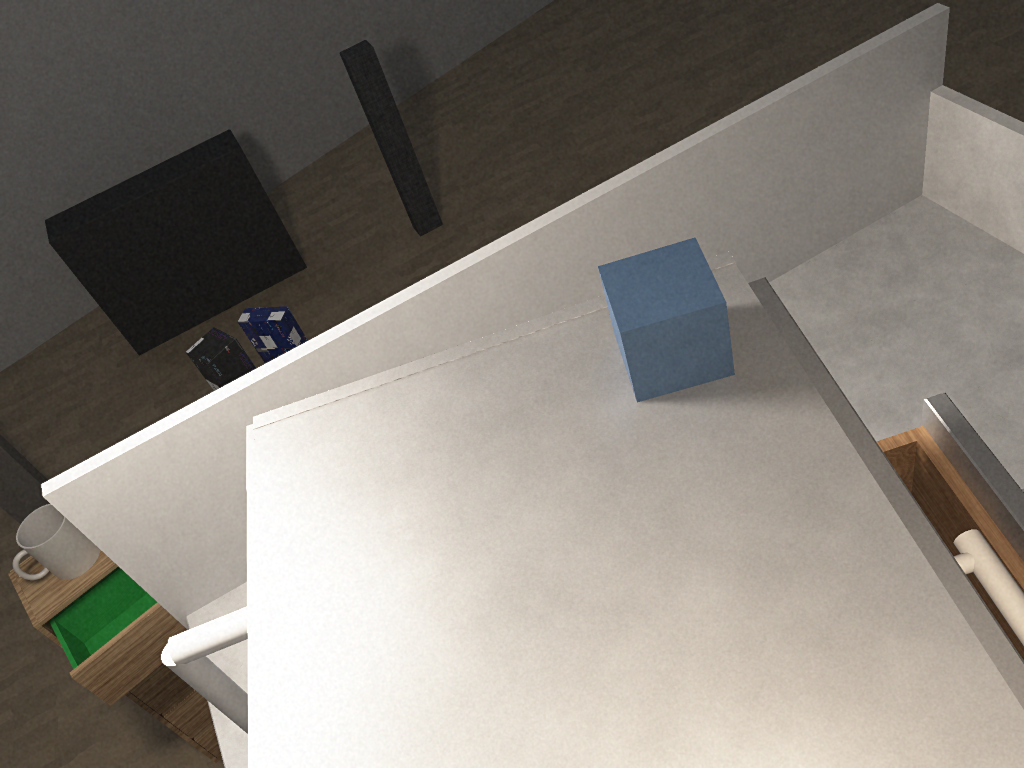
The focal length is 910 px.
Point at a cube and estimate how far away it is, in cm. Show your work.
Location: (668, 319)
Edge pixels: (651, 251), (689, 386)
Apparent size = √((689 - 651)² + (386 - 251)²) = 140 px
True size ≈ 5.6 cm
Distance = focal length × true size / apparent size = 910 × 5.6 / 140 = 36.4 cm
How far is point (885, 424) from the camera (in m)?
1.094
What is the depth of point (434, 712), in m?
0.301
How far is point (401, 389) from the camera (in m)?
0.407
